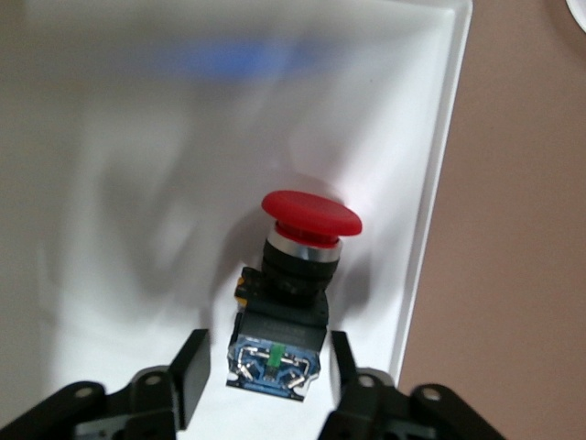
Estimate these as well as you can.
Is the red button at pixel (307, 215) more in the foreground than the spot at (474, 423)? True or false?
False

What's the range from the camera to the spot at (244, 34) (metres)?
Somewhere near 0.160 m.

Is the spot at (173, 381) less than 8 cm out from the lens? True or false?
False

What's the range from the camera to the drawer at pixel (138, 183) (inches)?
Around 6.8 in.

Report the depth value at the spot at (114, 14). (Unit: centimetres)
15.7 cm, roughly.

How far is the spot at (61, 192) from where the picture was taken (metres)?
Close to 0.172 m.

